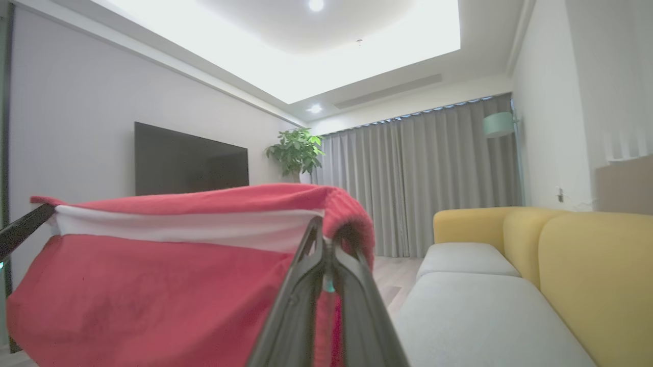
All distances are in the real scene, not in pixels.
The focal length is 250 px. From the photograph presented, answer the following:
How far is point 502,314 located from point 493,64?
3.138 meters

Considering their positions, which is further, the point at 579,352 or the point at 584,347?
the point at 584,347

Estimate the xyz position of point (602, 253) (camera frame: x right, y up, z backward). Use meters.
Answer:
(0.732, -0.131, -0.632)

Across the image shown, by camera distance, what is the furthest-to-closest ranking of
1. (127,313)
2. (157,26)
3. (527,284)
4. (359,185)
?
(359,185) > (157,26) > (527,284) > (127,313)

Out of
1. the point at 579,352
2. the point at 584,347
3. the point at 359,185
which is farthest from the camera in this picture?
the point at 359,185

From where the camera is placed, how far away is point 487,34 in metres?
2.360

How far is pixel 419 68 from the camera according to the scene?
2.927m

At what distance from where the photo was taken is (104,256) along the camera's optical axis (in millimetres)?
179

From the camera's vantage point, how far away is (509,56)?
8.615 feet

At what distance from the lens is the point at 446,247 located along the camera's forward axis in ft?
7.195

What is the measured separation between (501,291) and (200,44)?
10.284ft

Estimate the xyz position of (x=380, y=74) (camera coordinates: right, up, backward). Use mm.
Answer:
(648, 1579, -3048)

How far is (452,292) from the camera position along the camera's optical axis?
1.074 meters

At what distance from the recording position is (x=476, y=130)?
3.179 meters

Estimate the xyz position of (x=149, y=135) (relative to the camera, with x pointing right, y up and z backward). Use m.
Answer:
(-1.499, 0.580, -2.088)

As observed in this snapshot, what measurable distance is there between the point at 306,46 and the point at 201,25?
1.027 m

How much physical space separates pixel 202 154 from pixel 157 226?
8.632 feet

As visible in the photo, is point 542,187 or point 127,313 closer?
point 127,313

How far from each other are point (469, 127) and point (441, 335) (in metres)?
3.212

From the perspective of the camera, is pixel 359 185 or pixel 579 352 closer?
pixel 579 352

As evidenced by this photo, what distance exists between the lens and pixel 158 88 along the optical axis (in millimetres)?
2270

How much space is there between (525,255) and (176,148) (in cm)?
276.3

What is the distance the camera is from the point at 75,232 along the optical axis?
0.664 feet
